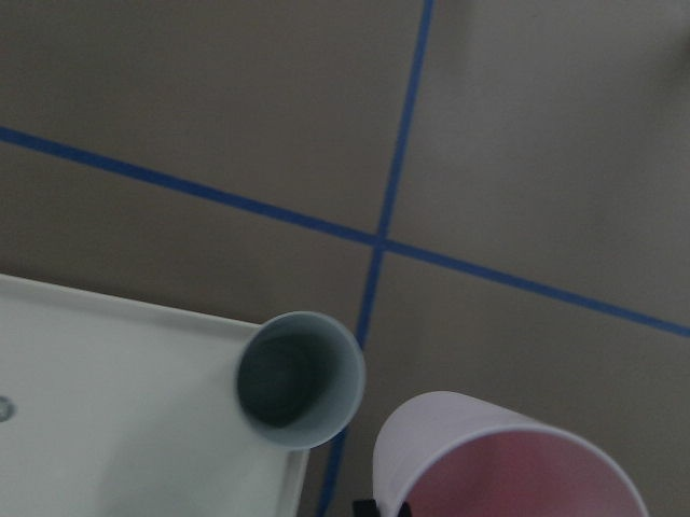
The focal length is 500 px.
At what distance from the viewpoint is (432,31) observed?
0.490m

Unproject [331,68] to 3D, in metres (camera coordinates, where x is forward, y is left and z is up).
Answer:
(0.453, 0.013, 0.175)

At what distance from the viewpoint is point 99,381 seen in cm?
34.9

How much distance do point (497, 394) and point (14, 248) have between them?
1.328 feet

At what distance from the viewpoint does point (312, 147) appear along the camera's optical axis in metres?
0.433

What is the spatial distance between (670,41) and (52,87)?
2.214 ft

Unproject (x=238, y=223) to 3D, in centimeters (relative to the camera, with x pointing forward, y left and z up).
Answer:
(40.0, 8.5, 3.0)

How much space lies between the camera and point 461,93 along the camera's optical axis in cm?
49.0

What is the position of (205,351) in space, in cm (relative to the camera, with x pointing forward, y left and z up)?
(37.9, 10.6, -6.8)

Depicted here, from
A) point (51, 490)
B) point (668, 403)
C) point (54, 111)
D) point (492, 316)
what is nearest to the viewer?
point (51, 490)

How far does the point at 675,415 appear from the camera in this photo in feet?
1.734

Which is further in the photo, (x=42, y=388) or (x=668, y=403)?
(x=668, y=403)

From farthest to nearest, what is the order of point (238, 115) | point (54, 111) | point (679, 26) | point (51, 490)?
point (679, 26) → point (238, 115) → point (54, 111) → point (51, 490)

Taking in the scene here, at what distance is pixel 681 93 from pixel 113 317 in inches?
26.80

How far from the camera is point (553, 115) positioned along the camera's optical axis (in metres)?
0.531

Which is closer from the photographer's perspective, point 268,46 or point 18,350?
point 18,350

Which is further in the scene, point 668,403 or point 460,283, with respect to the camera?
point 668,403

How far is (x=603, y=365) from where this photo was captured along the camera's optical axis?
504 mm

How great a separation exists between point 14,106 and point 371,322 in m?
0.313

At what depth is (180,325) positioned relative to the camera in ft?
1.228

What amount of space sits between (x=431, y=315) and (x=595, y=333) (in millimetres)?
187

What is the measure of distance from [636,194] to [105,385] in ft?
1.823

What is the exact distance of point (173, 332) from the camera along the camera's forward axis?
37.3cm
